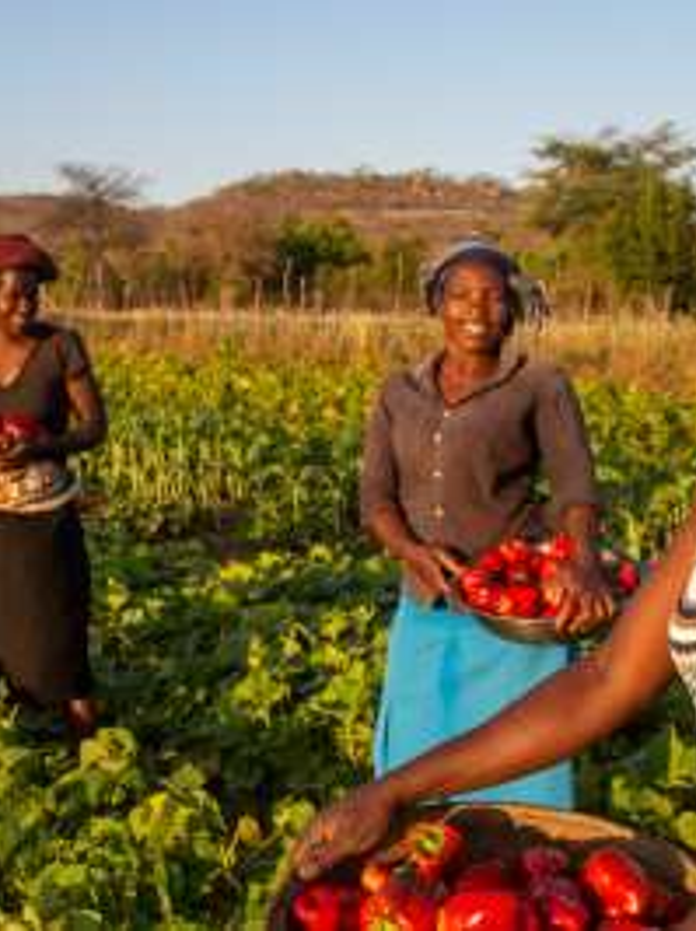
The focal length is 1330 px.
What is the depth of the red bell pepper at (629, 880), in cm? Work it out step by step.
Opposite edges: (591, 852), (658, 919)
True size ≈ 12.1 cm
Apparent size = √((658 - 591)² + (919 - 852)²) = 95 px
Distance from the camera = focal length · true size / apparent size = 1330 · 12.1 / 95 = 169.4 cm
